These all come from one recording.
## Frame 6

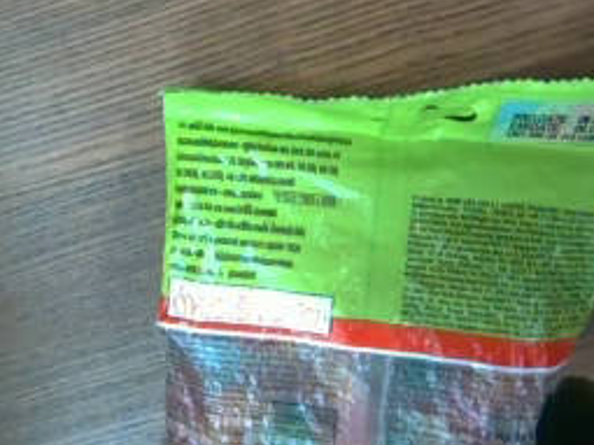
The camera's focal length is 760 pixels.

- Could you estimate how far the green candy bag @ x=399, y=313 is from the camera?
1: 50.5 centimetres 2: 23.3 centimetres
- 2
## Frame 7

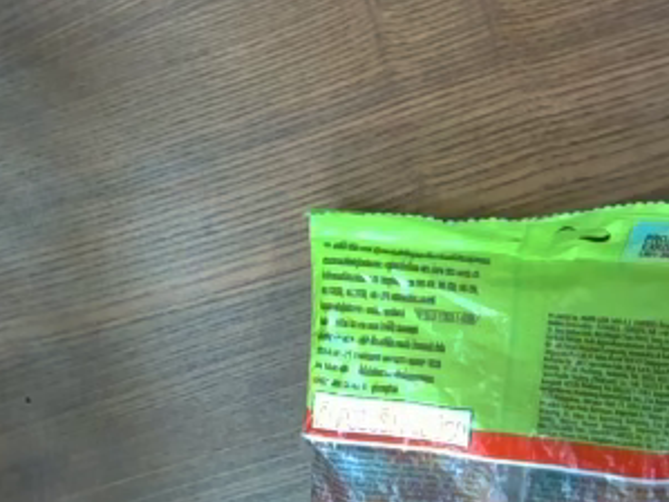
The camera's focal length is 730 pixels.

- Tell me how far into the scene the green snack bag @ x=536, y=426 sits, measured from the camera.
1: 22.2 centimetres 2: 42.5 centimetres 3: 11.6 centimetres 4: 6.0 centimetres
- 1
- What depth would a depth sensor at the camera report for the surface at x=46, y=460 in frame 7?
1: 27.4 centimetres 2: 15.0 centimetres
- 1
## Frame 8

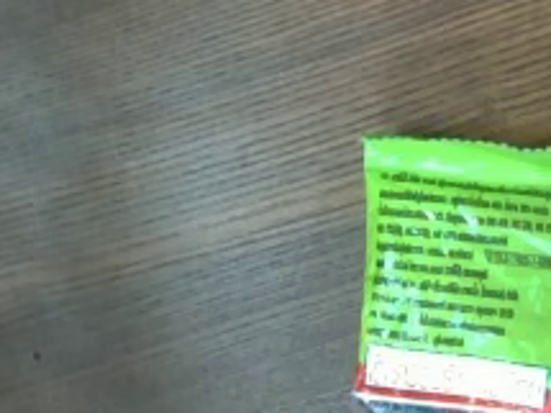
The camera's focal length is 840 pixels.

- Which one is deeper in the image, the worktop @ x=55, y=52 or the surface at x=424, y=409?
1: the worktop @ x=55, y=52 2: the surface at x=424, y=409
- 1
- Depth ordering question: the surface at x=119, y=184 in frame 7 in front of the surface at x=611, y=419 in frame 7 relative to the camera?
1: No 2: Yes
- 1
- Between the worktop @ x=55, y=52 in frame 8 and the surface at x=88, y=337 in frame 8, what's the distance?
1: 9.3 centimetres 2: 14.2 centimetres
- 1
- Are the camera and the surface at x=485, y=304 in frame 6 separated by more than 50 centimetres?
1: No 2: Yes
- 1
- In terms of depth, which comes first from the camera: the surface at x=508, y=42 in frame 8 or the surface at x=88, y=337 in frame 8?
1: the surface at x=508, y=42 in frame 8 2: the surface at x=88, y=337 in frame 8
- 1
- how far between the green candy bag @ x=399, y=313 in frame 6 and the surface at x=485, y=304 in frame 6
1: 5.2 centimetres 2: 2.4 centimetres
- 2
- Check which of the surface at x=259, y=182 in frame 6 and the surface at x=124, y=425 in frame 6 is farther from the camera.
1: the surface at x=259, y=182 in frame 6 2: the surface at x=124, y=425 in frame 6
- 2
